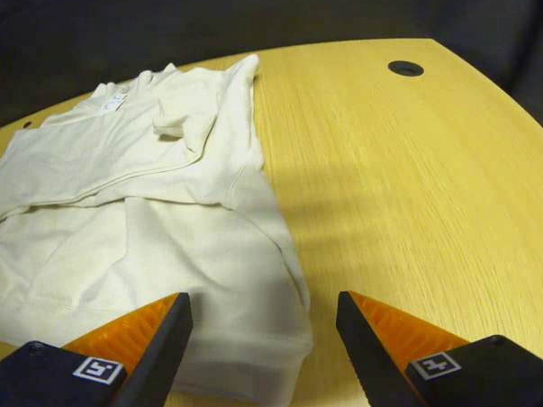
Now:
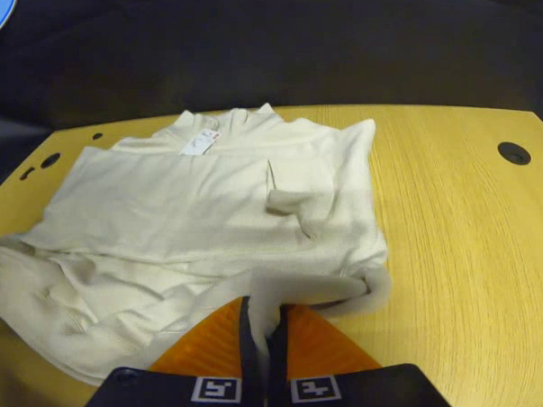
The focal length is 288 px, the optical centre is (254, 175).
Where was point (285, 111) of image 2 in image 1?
[186, 67]
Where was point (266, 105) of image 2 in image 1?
[170, 65]
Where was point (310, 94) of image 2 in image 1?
[205, 50]
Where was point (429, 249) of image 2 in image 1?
[312, 149]
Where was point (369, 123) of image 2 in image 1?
[251, 57]
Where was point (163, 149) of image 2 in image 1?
[81, 117]
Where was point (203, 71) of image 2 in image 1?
[107, 45]
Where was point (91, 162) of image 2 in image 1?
[21, 139]
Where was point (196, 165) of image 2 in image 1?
[106, 120]
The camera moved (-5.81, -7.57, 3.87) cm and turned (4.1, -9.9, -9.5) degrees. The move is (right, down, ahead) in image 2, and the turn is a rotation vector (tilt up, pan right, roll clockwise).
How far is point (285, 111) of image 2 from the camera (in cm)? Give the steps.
Match in image 1: (186, 67)
Lens distortion: too large to triangulate
Depth: about 47.5 cm
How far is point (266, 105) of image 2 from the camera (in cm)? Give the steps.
Match in image 1: (170, 65)
Lens distortion: too large to triangulate
Depth: about 47.6 cm
